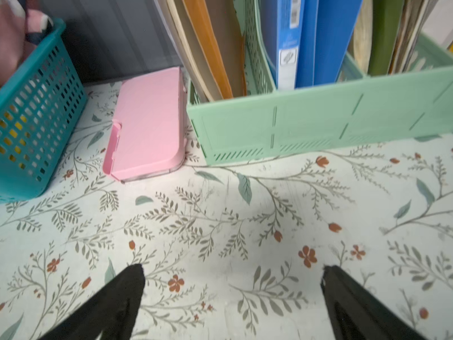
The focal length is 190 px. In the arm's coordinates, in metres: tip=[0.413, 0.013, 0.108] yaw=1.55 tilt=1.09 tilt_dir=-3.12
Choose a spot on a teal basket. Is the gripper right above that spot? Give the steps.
Teal basket: pixel (23, 126)
Spot straight below the gripper: (246, 293)
Error right in the image ≈ -0.242 m
Error up in the image ≈ 0.142 m
Image right, in the arm's axes = (cos(yaw), sin(yaw)) = (cos(1.55), sin(1.55)) = (0.021, 1.000)
Image up, in the arm's axes = (-sin(yaw), cos(yaw)) = (-1.000, 0.021)
Move = error right × image right + error up × image up = -0.242 × (0.021, 1.000) + 0.142 × (-1.000, 0.021) = (-0.147, -0.239) m
New position = tip + move = (0.413, 0.013) + (-0.147, -0.239) = (0.266, -0.226) m
Length of the move = √((-0.147)² + (-0.239)²) = 0.281 m
Lined up (within 0.02 m)? 0.281 ≥ 0.02, so no
